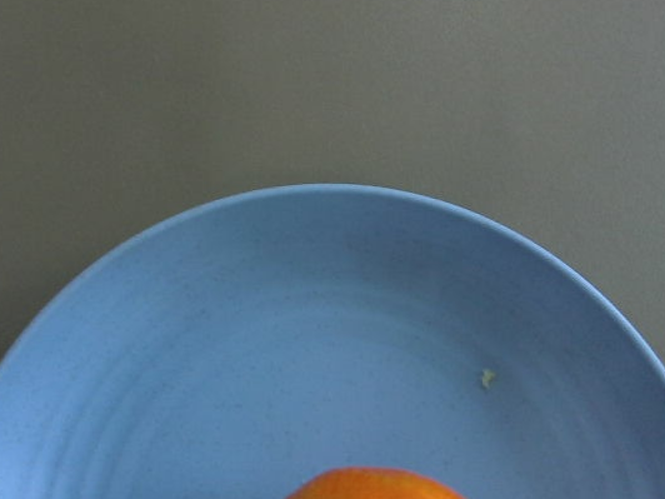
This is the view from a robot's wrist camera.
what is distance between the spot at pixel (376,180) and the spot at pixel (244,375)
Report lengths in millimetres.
82
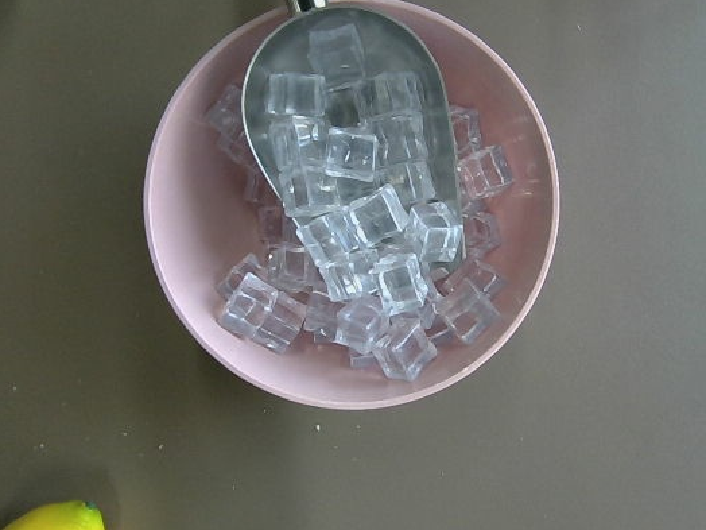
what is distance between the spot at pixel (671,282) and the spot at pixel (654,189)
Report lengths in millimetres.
61
